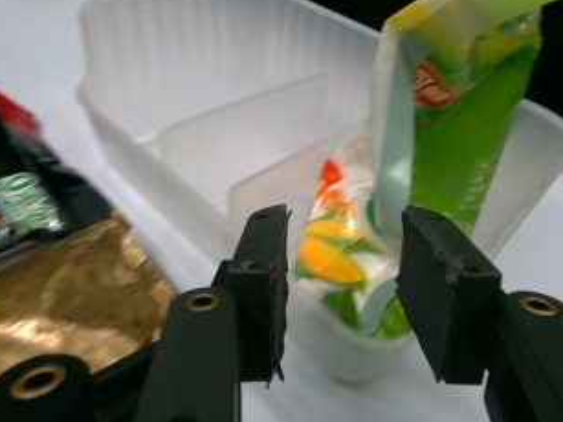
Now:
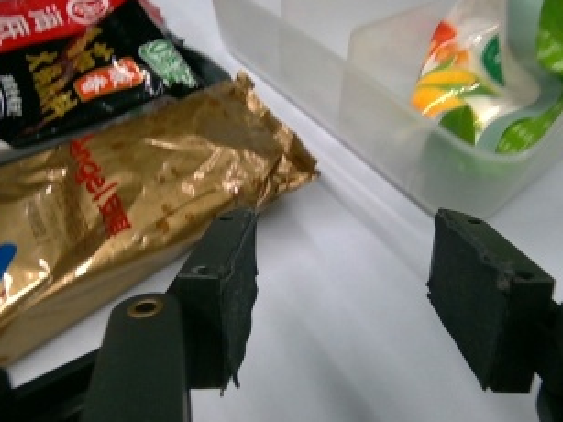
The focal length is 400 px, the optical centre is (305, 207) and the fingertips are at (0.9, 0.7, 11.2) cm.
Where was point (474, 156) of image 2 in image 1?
[356, 341]
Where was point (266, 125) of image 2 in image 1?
[141, 282]
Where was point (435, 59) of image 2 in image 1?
[322, 205]
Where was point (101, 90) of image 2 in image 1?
out of view
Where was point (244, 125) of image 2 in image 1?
[113, 285]
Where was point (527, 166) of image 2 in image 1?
[403, 349]
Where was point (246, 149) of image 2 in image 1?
[110, 327]
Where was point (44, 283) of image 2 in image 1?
out of view
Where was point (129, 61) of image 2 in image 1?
out of view
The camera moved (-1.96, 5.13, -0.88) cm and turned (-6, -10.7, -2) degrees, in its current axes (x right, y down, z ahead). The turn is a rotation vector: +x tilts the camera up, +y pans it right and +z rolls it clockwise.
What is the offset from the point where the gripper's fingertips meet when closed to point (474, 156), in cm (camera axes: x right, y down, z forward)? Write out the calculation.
Same point in image 1: (356, 341)
Lens distortion: small
With the camera's turn undone = (356, 341) rotated by (6, 10.7, 2) degrees = (428, 303)
Parallax in y = 303 - 156 = 147 px
Pixels from centre = 303 - 207 = 96 px
Depth = (focal length * move down - pixels from centre * move ahead) / parallax = (400 * 5.13 - 96 * (-0.88)) / 147 = (2052 - (-84.48)) / 147 = 2136.48 / 147 = 14.5 cm
Right of the camera = (x - centre x) * depth / focal length = (474 - 305) * 14.5 / 400 = 6.1 cm
Down from the camera = (y - centre y) * depth / focal length = (156 - 207) * 14.5 / 400 = -1.8 cm
Offset = (right, down, depth) - fingertips = (6.1, -1.8, 14.5) - (0.9, 0.7, 11.2) = (5.2, -2.5, 3.3) cm
Between the fingers? no
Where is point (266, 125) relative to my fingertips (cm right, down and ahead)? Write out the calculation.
Same point in image 1: (141, 282)
Lens distortion: small
With the camera's turn undone = (141, 282) rotated by (6, 10.7, 2) degrees = (223, 232)
Parallax in y = 232 - 125 = 107 px
Pixels from centre = 232 - 207 = 25 px
Depth = (focal length * move down - pixels from centre * move ahead) / parallax = (400 * 5.13 - 25 * (-0.88)) / 107 = (2052 - (-22)) / 107 = 2074 / 107 = 19.4 cm
Right of the camera = (x - centre x) * depth / focal length = (266 - 305) * 19.4 / 400 = -1.9 cm
Down from the camera = (y - centre y) * depth / focal length = (125 - 207) * 19.4 / 400 = -4.0 cm
Offset = (right, down, depth) - fingertips = (-1.9, -4.0, 19.4) - (0.9, 0.7, 11.2) = (-2.8, -4.7, 8.2) cm
Between the fingers? no
